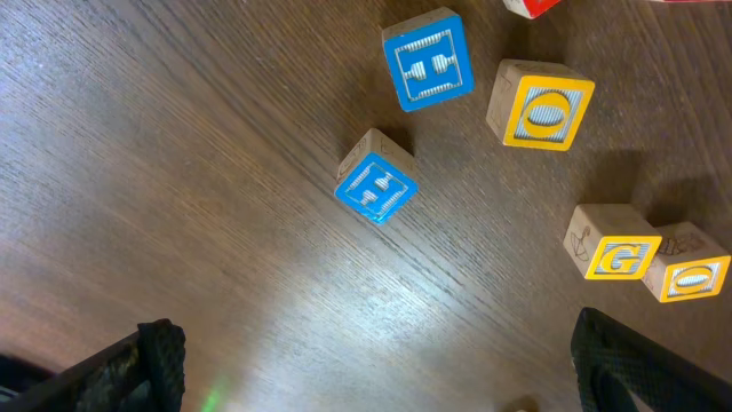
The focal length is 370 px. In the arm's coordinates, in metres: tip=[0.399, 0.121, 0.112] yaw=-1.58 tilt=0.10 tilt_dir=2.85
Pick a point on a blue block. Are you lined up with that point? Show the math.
Blue block: pixel (378, 188)
Spot straight below the gripper: (371, 176)
Gap right in the picture ≈ 0.003 m
Gap up in the picture ≈ -0.006 m
Picture right, in the arm's axes = (cos(yaw), sin(yaw)) = (cos(-1.58), sin(-1.58)) = (-0.009, -1.000)
Picture up, in the arm's axes = (-sin(yaw), cos(yaw)) = (1.000, -0.009)
Move = gap right * picture right + gap up * picture up = 0.003 * (-0.009, -1.000) + (-0.006) * (1.000, -0.009) = (-0.006, -0.003) m
Target = tip + move = (0.399, 0.121) + (-0.006, -0.003) = (0.393, 0.118) m
Length of the move = sqrt((-0.006)^2 + (-0.003)^2) = 0.007 m
Lined up (within 0.02 m)? 0.007 < 0.02, so yes
